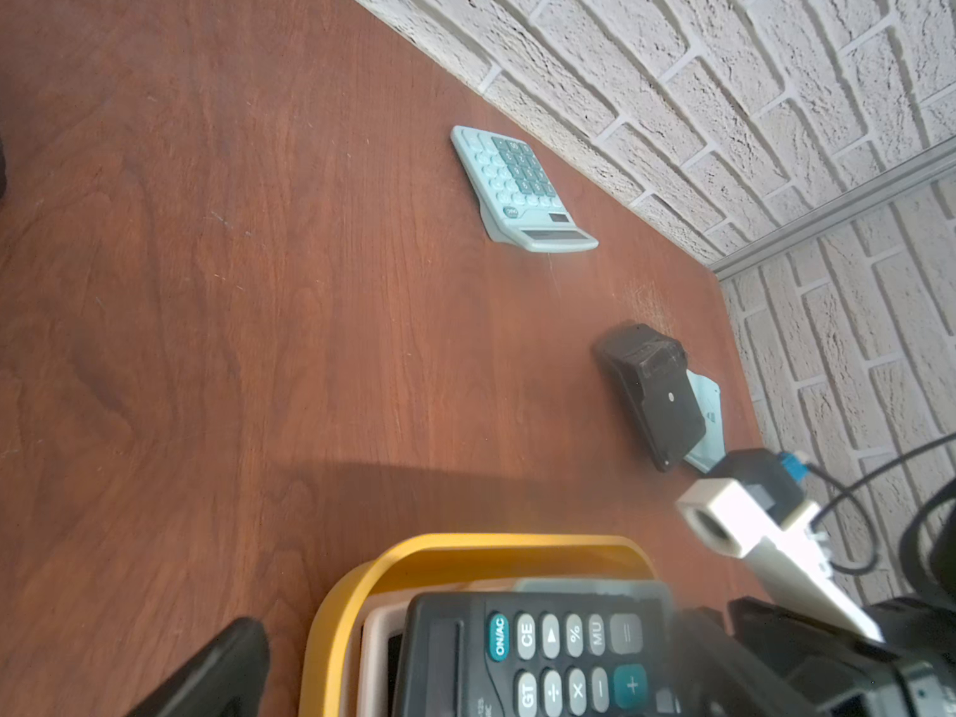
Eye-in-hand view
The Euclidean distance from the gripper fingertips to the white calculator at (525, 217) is 37 centimeters.
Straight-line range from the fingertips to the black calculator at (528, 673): 11 centimeters.
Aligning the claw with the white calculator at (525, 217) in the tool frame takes 5 centimeters right and 4 centimeters up.
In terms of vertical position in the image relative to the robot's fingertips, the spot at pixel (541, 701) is further down.
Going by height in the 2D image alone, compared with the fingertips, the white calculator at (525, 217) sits higher.
